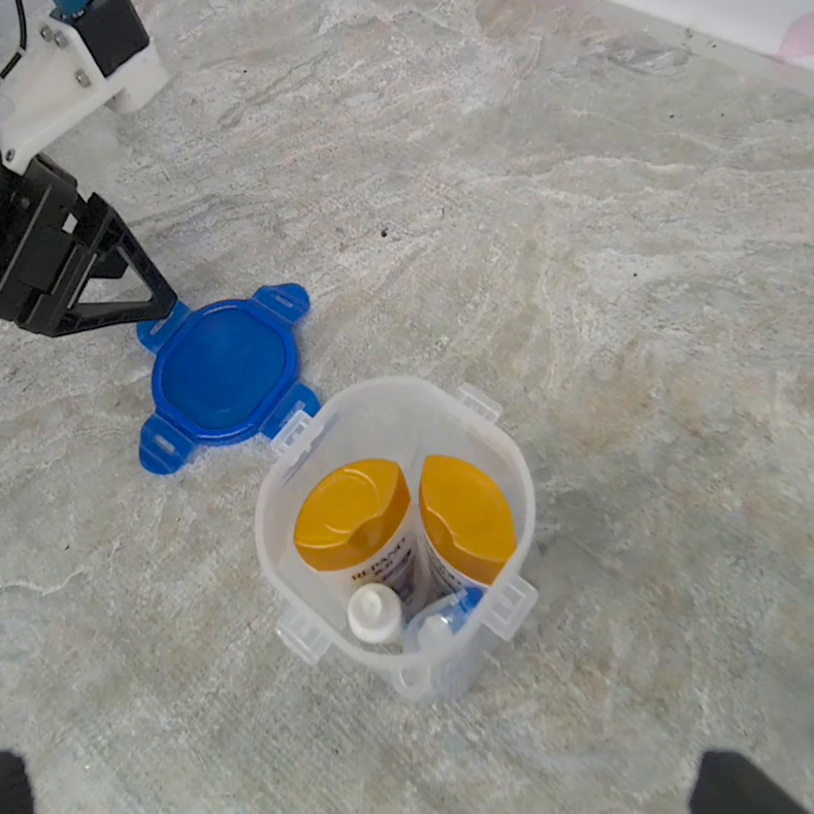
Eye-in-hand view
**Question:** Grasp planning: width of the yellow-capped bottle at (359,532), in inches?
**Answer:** 1.7 inches

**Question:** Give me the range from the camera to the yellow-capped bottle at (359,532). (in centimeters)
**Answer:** 22.6 centimeters

